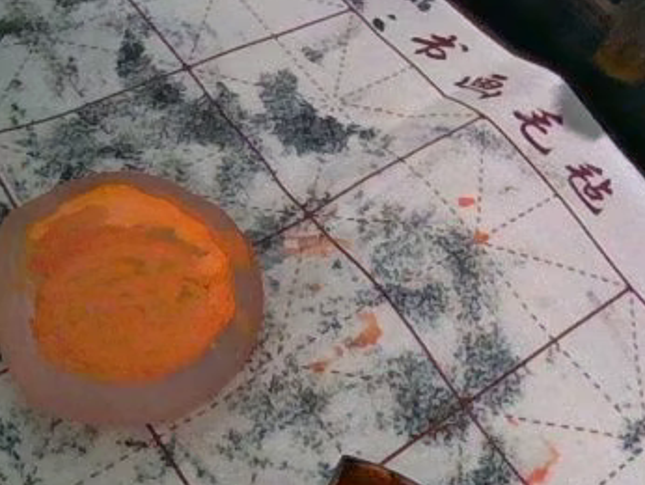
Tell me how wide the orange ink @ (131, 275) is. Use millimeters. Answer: 68 mm
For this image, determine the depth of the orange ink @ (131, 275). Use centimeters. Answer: 26.3 cm
